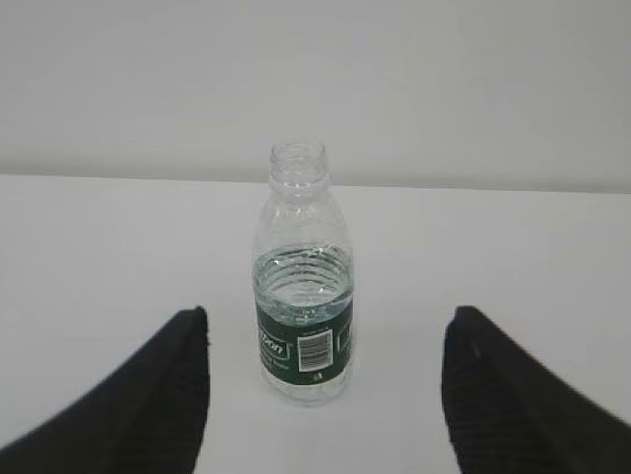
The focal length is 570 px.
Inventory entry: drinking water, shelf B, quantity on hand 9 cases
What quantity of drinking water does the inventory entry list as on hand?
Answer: 9 cases
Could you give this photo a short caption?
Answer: Open water bottle between gripper fingers
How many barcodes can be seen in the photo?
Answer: There is one barcode.
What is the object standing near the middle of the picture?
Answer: A clear plastic bottle
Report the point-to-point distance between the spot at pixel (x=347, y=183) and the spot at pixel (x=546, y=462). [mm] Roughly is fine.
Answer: 549 mm
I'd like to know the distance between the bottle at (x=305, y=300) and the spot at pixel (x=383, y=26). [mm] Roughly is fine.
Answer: 290 mm
